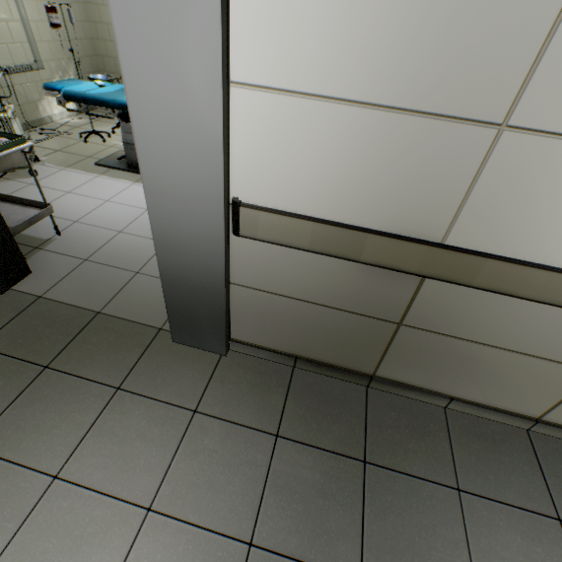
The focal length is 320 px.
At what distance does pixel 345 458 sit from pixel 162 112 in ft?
6.26

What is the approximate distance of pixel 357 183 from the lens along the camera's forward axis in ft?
4.30

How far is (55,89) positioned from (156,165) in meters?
3.69

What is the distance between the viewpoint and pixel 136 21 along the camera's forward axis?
3.49ft

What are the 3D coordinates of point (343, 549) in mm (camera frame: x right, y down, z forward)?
(285, 1231, 1445)

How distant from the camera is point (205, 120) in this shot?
1216 mm

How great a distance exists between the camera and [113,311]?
237 centimetres

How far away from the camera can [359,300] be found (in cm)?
169

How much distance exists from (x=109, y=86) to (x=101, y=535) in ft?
15.3

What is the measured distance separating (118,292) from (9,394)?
3.12ft

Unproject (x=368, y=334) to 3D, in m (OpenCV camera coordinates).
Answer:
(0.50, 0.31, 1.83)

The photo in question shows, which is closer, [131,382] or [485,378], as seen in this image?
[485,378]

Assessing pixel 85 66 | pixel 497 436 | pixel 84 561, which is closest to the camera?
pixel 84 561

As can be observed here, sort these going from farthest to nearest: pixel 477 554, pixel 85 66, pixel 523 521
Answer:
pixel 85 66 → pixel 523 521 → pixel 477 554

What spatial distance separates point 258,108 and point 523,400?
2138mm

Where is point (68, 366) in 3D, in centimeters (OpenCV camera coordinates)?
(-135, 54, 199)

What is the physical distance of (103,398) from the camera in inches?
72.9

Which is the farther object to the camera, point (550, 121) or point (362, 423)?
point (362, 423)

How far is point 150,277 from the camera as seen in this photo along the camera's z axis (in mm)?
2688

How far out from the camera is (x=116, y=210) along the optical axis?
3.45 m

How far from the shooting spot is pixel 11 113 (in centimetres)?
352

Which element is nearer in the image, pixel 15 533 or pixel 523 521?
pixel 15 533

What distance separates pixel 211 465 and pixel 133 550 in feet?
1.47
